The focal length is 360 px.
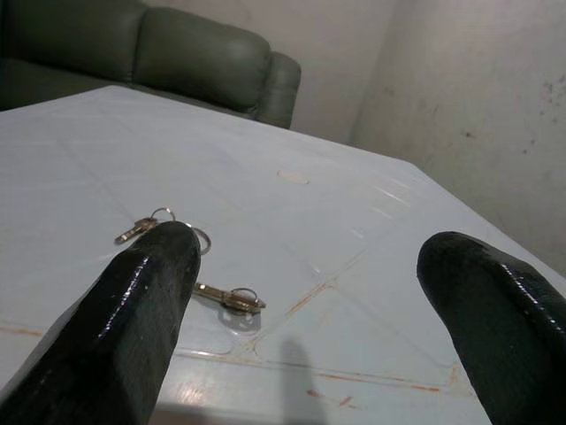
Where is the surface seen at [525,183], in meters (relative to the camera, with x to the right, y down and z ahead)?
(0.520, -0.061, 0.784)

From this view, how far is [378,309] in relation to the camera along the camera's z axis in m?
0.279

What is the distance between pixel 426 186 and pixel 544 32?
17.76 inches

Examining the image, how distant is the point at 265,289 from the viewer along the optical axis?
0.263 meters

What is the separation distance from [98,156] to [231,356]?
31.3 cm

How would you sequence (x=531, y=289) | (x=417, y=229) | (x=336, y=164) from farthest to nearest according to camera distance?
(x=336, y=164) > (x=417, y=229) > (x=531, y=289)

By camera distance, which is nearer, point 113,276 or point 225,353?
point 113,276

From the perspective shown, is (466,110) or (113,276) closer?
(113,276)

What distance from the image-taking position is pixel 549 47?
2.610ft

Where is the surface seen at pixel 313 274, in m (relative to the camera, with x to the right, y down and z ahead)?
(0.021, 0.052, 0.300)

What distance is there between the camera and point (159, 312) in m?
0.073

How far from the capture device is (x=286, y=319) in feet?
0.784

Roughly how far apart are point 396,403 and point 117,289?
0.616 feet

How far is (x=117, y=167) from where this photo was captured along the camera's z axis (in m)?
0.391

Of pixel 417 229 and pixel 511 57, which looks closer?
pixel 417 229

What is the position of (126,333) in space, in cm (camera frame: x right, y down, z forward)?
(-2.7, 2.0, 6.0)

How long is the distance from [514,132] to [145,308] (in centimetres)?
96.0

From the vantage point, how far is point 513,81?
2.805 feet

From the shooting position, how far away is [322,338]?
0.760 feet

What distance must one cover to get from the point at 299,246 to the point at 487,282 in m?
0.267

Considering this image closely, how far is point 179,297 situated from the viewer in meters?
0.086

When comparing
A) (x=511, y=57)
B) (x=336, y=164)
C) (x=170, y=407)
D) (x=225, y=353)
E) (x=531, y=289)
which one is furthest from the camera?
(x=511, y=57)

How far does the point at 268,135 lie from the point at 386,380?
0.623 m
